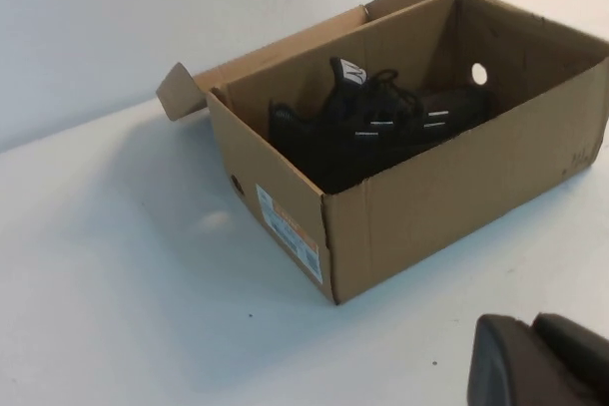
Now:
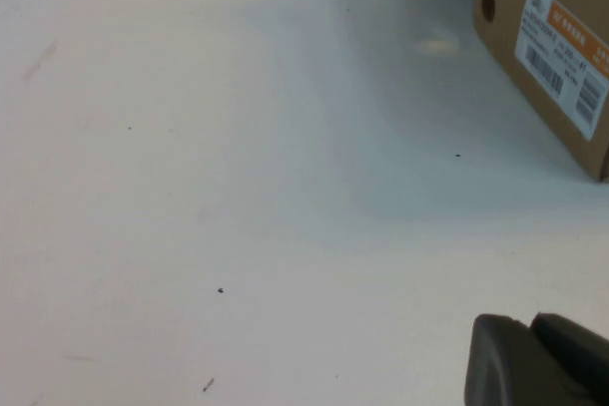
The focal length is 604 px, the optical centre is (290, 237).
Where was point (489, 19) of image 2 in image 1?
[242, 194]
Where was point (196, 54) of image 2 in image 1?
[41, 287]
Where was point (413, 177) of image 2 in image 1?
[228, 343]
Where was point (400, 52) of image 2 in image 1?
[191, 232]
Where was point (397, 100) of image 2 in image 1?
[201, 279]
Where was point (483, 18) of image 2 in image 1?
[238, 192]
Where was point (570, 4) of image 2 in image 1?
[281, 205]
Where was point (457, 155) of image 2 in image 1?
[251, 313]
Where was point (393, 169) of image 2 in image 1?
[214, 341]
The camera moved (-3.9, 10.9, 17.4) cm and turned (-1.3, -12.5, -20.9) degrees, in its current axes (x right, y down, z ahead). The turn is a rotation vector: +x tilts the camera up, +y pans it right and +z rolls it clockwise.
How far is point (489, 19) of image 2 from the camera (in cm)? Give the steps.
Same point in image 1: (242, 194)
Lens distortion: small
With the camera's turn undone = (242, 194) rotated by (1.3, 12.5, 20.9) degrees = (393, 190)
Parallax in y = 190 − 19 = 171 px
Pixels from centre = 190 − 237 = -47 px
Depth = (focal length × move down − pixels from centre × move ahead) / parallax = (604 × 10.9 − (-47) × 17.4) / 171 = (6583.6 − (-817.8)) / 171 = 7401.4 / 171 = 43.3 cm
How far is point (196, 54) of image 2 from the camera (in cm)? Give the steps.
Same point in image 1: (41, 287)
Lens distortion: small
With the camera's turn undone = (41, 287) rotated by (1.3, 12.5, 20.9) degrees = (183, 207)
Parallax in y = 207 − 54 = 153 px
Pixels from centre = 207 − 237 = -30 px
Depth = (focal length × move down − pixels from centre × move ahead) / parallax = (604 × 10.9 − (-30) × 17.4) / 153 = (6583.6 − (-522)) / 153 = 7105.6 / 153 = 46.4 cm
